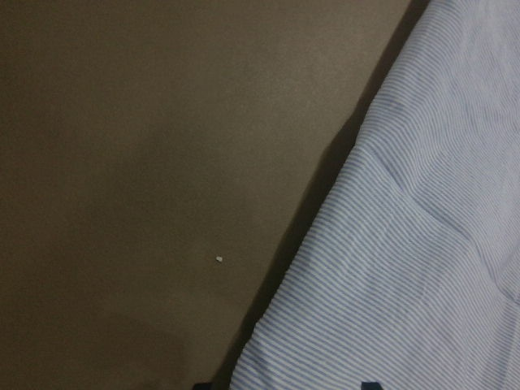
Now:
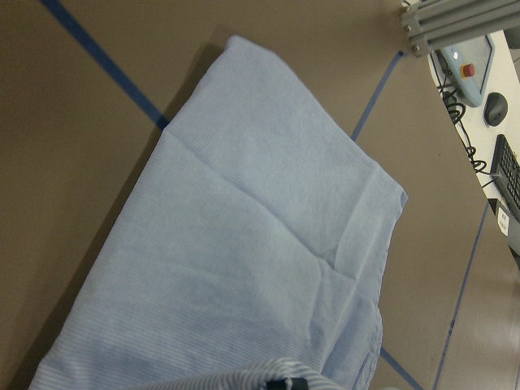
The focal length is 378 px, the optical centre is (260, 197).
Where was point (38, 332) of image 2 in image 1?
[396, 28]
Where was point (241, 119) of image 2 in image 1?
out of view
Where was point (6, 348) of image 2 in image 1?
[376, 31]
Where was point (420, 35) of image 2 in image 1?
out of view
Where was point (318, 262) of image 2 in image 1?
out of view
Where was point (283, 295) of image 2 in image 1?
out of view
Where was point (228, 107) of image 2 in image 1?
out of view
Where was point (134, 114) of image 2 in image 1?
out of view
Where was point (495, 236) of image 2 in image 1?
out of view
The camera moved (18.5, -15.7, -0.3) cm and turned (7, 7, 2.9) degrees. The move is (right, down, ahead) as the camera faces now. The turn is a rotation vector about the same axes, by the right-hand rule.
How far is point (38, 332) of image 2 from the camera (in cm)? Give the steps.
Same point in image 1: (396, 28)
Lens distortion: small
Corrected for the turn = (396, 28) rotated by (-7, -7, -2.9) degrees = (334, 80)
Parallax in x = 334 − 38 = 296 px
Pixels from centre = 334 − 260 = 74 px
Depth = (focal length × move right − pixels from centre × move ahead) / parallax = (378 × 18.5 − 74 × (-0.3)) / 296 = (6993 − (-22.2)) / 296 = 7015.2 / 296 = 23.7 cm
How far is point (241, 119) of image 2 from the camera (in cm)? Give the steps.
Same point in image 1: out of view, so can't triangulate
Depth ≈ 34.8 cm
